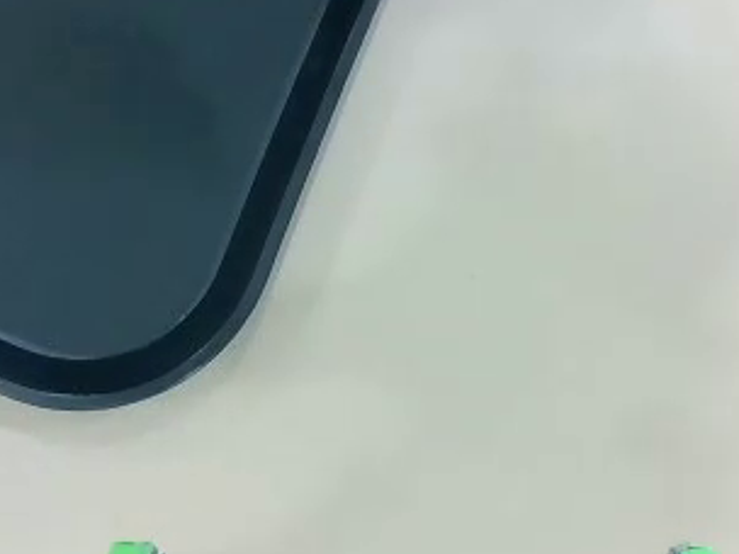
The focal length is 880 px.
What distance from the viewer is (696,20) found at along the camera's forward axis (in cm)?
31.8

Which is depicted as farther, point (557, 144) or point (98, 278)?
point (557, 144)

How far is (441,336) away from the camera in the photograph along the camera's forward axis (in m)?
0.289

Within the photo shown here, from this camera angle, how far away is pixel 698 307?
316 millimetres

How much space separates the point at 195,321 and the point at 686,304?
0.589 feet

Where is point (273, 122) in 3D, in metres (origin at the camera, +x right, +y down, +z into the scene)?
(-0.031, -0.049, 0.274)

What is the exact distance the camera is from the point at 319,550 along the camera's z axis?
0.278 metres

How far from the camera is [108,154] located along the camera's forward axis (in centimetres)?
26.1

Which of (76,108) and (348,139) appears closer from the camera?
(76,108)

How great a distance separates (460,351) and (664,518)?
10.7 cm

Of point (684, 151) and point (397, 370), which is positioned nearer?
point (397, 370)

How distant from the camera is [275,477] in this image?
0.275 meters

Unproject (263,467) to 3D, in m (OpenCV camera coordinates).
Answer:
(-0.034, 0.061, 0.274)

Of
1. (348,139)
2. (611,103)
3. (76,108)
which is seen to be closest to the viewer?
(76,108)

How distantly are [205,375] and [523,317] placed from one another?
109mm

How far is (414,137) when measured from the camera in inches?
11.34

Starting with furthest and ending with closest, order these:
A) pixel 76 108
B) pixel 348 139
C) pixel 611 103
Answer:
pixel 611 103 → pixel 348 139 → pixel 76 108

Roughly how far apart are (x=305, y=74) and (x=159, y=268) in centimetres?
7.7

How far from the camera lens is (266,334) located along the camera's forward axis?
0.902 ft

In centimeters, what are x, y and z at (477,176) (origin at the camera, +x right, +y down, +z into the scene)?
(3.6, -3.4, 29.4)

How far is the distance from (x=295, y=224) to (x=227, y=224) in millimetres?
22

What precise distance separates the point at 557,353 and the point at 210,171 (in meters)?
0.134

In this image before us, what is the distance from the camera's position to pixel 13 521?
9.96 inches
